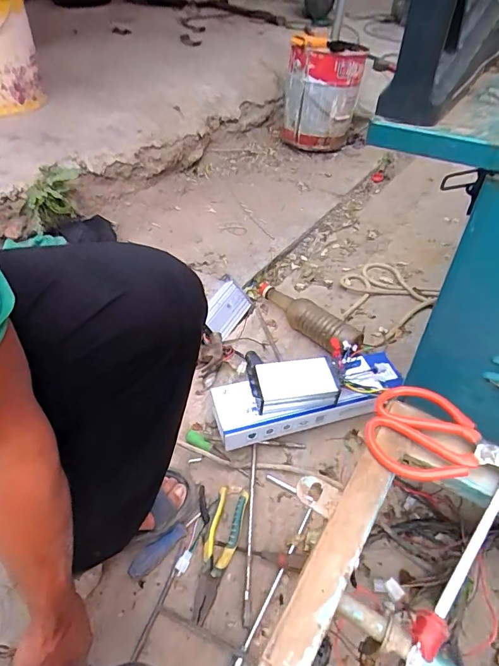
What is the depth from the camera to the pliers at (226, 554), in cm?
66.4
